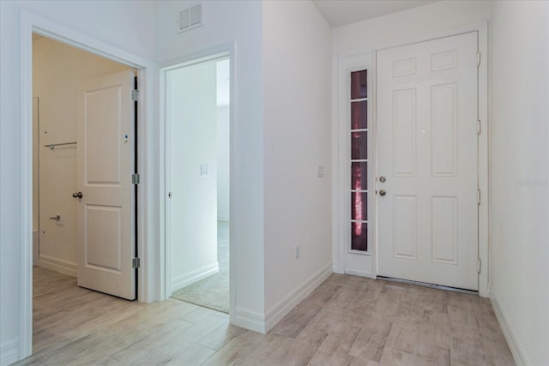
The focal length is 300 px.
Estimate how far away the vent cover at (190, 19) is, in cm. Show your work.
Edges: (202, 4), (179, 32)
Real size ~ 29.3 cm
Size in the image = sqrt((202 - 179)**2 + (32 - 4)**2) = 36 px
Depth = focal length * real size / size in the image = 300 * 29.3 / 36 = 244.2 cm
